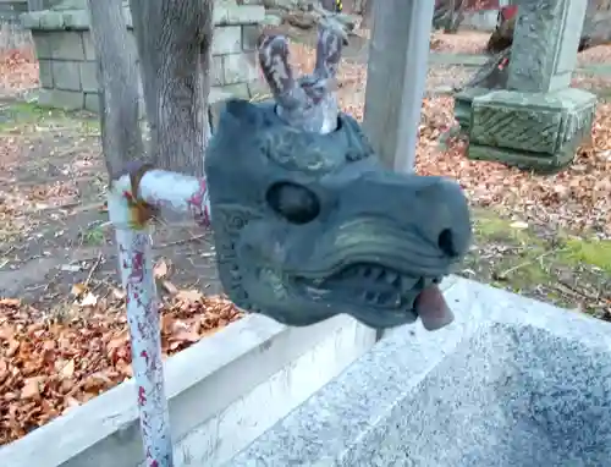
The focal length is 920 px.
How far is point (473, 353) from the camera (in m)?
1.489
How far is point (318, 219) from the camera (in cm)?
108.8
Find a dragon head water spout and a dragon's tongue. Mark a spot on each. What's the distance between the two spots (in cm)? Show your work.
Dragon head water spout: pixel (325, 209), depth ≈ 108.3 cm
Dragon's tongue: pixel (433, 308), depth ≈ 109.5 cm
Gap across the image ≈ 17.3 cm
Depth gap = 109.5 − 108.3 = 1.2 cm
Straight-line distance = √(gap across the image² + depth gap²) = √(17.3² + 1.2²) = 17.3 cm
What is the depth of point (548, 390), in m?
1.516
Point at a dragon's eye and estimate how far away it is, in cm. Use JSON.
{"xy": [293, 202], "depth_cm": 109.2}
